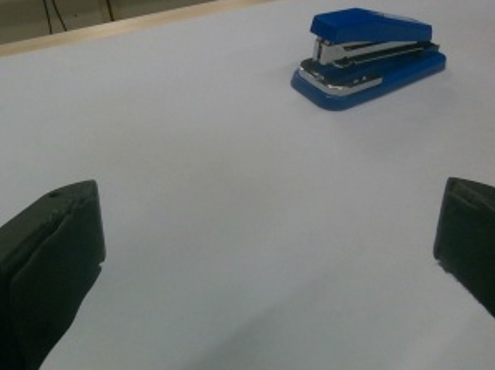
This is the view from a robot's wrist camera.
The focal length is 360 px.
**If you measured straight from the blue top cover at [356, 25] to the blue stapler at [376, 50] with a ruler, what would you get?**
approx. 0.040 m

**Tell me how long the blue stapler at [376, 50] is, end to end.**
approx. 0.113 m

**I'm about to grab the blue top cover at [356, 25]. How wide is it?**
approx. 0.021 m

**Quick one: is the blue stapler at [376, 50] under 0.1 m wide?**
yes

